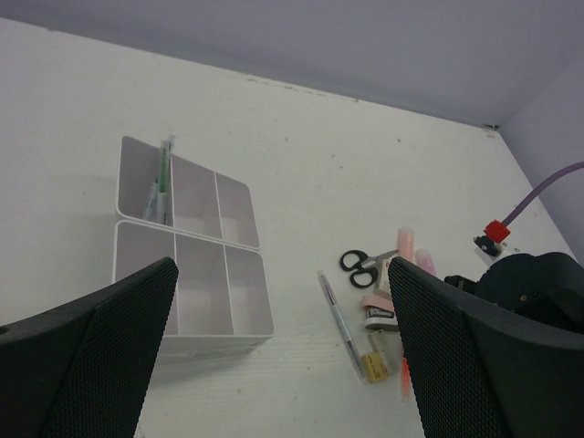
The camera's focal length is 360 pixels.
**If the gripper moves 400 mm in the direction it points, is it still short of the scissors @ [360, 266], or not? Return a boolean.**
false

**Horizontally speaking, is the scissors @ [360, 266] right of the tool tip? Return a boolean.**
true

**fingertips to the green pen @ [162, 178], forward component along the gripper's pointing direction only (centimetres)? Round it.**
19 cm in the pointing direction.

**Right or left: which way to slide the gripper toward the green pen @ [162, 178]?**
Pretty sure it's left.

